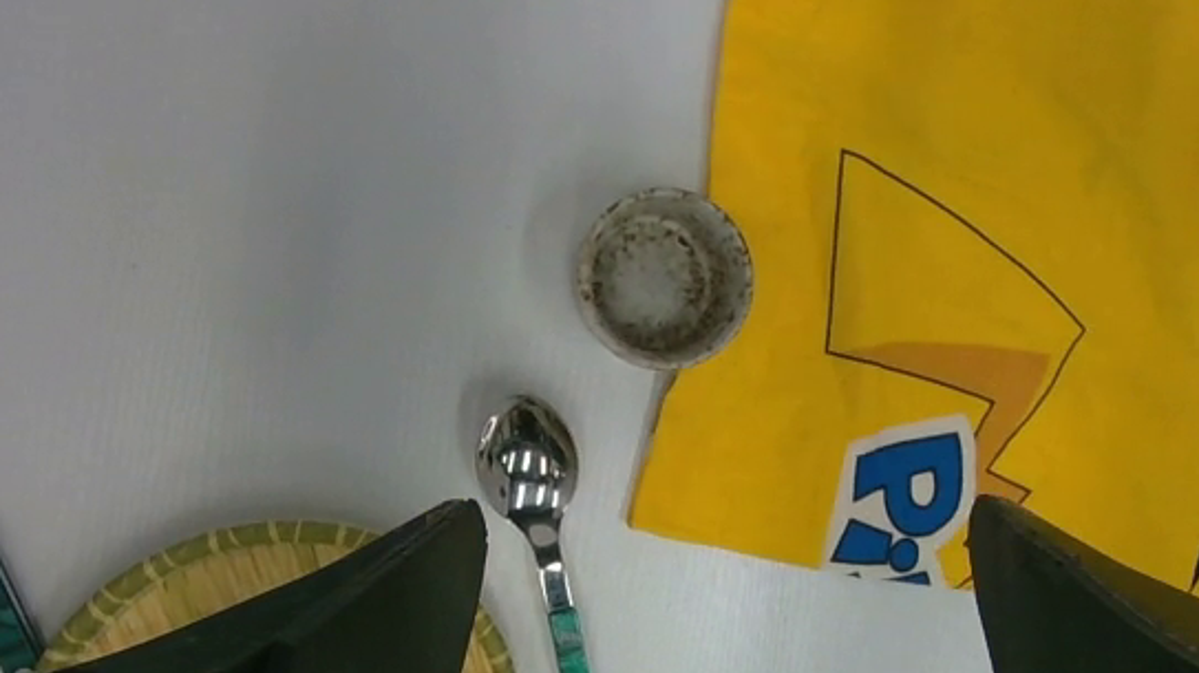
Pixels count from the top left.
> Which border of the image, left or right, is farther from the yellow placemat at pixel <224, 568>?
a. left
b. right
b
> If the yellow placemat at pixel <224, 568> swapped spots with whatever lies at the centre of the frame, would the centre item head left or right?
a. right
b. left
b
